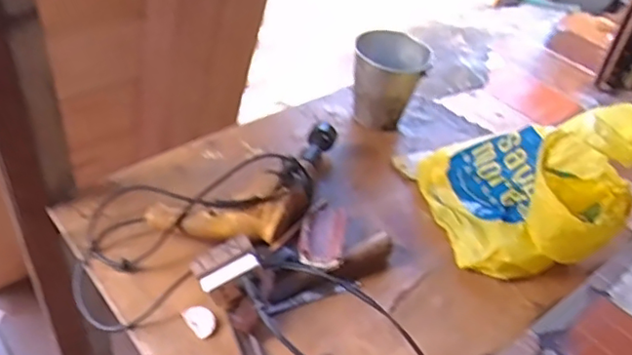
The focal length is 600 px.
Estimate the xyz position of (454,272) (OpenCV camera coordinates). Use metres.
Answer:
(0.212, 0.145, 0.917)

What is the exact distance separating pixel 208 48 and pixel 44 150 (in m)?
0.652

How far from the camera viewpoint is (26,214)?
91.9cm

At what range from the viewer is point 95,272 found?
2.835 feet

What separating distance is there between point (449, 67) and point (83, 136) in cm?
174.0

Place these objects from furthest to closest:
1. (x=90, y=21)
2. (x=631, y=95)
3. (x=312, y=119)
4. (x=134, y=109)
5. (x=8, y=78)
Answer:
1. (x=631, y=95)
2. (x=134, y=109)
3. (x=90, y=21)
4. (x=312, y=119)
5. (x=8, y=78)

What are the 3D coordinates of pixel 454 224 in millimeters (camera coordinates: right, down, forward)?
(222, 76, 966)

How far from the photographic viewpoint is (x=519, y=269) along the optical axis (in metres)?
0.893

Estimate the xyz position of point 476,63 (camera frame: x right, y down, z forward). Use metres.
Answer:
(0.729, -0.516, 2.728)

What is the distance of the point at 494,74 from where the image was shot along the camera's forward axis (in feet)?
9.105

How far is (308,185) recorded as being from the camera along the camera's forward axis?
95.7cm

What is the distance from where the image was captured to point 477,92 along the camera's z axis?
100.63 inches

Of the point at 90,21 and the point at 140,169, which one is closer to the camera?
the point at 140,169

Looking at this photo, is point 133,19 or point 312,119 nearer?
point 312,119

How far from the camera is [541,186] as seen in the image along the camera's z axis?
0.826 meters

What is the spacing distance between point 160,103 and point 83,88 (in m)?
0.193

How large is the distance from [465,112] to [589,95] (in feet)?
1.806

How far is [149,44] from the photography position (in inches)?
53.53

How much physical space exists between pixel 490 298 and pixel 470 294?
0.031 m

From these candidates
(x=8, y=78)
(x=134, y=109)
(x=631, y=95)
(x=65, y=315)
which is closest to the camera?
(x=8, y=78)

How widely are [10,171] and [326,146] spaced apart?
1.654ft

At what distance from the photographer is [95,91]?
1.422m
